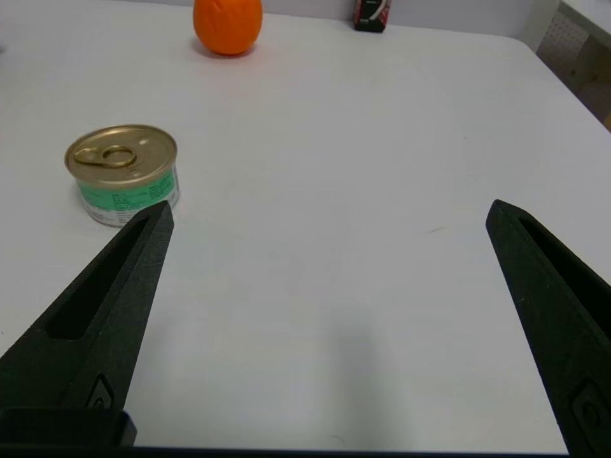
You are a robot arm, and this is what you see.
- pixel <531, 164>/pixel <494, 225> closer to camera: pixel <494, 225>
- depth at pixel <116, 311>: 80 mm
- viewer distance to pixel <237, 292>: 229 mm
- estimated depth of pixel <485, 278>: 255 mm
